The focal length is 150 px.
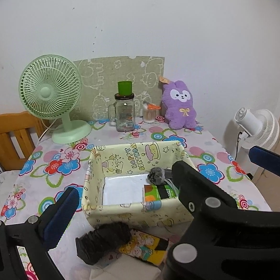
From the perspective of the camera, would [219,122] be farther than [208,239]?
Yes

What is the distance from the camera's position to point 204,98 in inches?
27.28

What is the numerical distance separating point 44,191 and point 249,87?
111.1 centimetres

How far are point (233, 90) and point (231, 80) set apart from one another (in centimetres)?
7.0

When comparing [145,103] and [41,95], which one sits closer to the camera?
[41,95]

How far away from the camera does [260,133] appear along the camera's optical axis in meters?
0.584

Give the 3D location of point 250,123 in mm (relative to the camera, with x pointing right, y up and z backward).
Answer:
(567, 95, -598)

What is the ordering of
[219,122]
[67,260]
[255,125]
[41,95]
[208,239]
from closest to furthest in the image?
[208,239] < [67,260] < [41,95] < [255,125] < [219,122]

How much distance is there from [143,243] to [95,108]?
0.584 metres

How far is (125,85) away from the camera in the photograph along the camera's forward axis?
48.7 centimetres

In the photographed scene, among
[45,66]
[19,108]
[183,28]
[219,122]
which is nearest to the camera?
[45,66]

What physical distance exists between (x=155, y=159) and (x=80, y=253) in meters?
0.251

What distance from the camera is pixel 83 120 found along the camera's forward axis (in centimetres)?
66.2

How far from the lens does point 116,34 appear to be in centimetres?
48.4

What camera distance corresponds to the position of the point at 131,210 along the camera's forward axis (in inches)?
7.28

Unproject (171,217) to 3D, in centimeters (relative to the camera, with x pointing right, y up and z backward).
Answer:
(5.3, -13.1, -22.0)

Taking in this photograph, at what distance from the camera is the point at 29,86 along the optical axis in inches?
12.87

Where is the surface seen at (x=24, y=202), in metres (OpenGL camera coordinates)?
(-0.299, -0.156, -0.266)

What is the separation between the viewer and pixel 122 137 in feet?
1.742

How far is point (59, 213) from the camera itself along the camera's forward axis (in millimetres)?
74

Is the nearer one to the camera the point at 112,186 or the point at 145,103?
the point at 112,186

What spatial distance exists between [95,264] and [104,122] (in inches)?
21.85

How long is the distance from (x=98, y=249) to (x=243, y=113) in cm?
80.3
